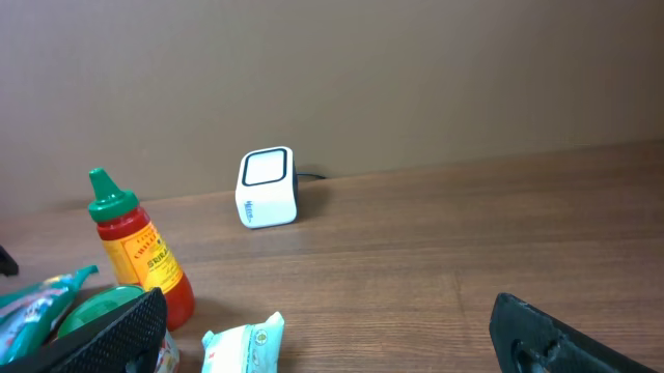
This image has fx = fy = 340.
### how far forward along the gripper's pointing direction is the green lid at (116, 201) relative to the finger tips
Roughly 7.7 in.

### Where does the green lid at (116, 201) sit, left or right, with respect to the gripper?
The green lid at (116, 201)? left.

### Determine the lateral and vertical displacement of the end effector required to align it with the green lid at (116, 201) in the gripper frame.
It's 7.6 in left and 2.7 in down in the gripper's frame.

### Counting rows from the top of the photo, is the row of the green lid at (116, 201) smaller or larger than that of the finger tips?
The row number is smaller for the green lid at (116, 201).

